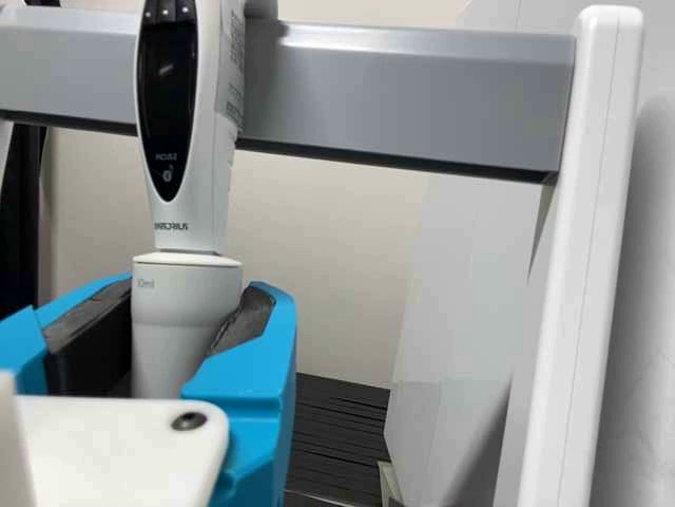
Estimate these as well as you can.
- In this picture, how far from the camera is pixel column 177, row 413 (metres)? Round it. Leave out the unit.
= 0.07
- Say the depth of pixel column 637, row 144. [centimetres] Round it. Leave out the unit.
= 19
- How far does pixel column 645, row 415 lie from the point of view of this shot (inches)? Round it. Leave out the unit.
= 7
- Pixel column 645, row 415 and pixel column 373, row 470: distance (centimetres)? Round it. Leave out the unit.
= 40
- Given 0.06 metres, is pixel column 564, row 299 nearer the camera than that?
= no
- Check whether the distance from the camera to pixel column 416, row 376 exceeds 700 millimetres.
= no
